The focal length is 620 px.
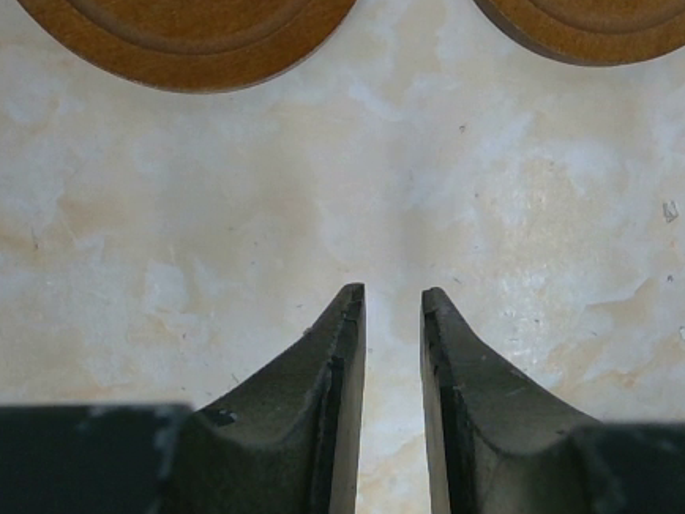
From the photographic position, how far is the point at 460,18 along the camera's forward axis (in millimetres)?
191

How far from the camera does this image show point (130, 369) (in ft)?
0.67

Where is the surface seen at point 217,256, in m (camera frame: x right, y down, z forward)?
(-0.039, -0.001, 0.199)

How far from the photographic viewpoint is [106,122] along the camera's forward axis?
0.19 meters

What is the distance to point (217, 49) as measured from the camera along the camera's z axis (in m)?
0.18

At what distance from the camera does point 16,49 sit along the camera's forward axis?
0.595 ft

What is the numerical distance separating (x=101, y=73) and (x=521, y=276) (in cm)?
14.9

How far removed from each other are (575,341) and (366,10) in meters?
0.14

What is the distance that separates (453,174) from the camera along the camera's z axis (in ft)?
0.66

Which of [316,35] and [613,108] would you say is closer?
[316,35]

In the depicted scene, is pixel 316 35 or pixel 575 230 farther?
pixel 575 230

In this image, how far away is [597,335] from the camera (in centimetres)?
21.7

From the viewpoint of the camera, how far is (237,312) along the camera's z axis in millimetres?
203

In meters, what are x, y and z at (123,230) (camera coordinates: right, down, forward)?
(-0.067, -0.008, 0.195)

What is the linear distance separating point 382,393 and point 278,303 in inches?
1.89

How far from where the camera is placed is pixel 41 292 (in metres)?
0.20

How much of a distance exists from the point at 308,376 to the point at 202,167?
0.12 metres

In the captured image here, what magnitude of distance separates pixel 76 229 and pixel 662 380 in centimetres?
21.0

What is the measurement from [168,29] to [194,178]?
0.146 ft

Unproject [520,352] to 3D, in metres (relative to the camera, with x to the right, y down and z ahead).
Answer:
(0.063, 0.034, 0.216)
